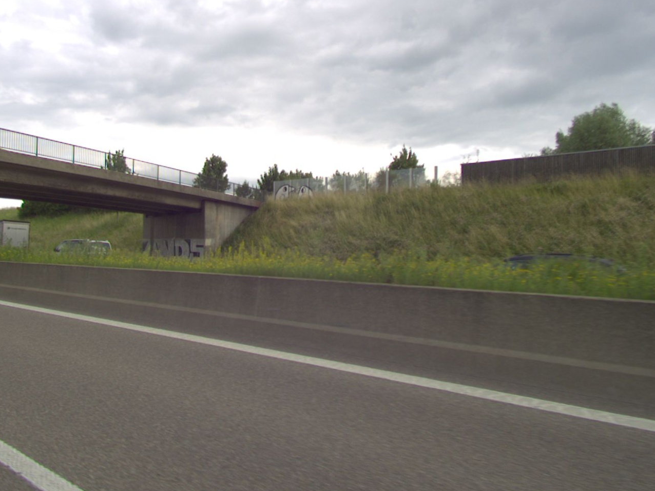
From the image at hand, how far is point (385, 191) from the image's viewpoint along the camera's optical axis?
137 feet

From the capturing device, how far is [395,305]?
6502mm

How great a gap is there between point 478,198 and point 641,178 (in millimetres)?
8831

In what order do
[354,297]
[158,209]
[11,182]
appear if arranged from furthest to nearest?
[158,209], [11,182], [354,297]

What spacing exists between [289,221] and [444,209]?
12586 mm

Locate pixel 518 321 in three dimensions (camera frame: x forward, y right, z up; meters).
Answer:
(5.80, 2.00, -0.79)

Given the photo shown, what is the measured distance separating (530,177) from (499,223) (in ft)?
19.8

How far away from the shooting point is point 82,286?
34.7 feet

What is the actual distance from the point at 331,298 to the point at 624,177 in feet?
102

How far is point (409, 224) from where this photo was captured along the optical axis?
1418 inches

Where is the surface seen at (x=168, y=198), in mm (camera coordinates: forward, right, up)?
(38309, -12305, 3510)

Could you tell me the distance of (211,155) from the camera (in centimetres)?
7055

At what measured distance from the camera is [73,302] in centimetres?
1065

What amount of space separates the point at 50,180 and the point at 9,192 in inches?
181

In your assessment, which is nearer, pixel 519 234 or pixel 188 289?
pixel 188 289

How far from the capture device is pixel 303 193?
45.8 m

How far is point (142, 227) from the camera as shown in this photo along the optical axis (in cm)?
5662

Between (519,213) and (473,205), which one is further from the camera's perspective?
(473,205)

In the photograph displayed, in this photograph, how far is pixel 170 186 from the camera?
3666 cm

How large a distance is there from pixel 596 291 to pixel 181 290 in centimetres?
613

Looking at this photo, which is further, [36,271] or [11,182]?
[11,182]

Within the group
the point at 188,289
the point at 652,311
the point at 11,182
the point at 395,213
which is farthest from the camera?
the point at 395,213

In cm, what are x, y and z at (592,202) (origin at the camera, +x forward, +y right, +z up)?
(3127, 1480, 242)
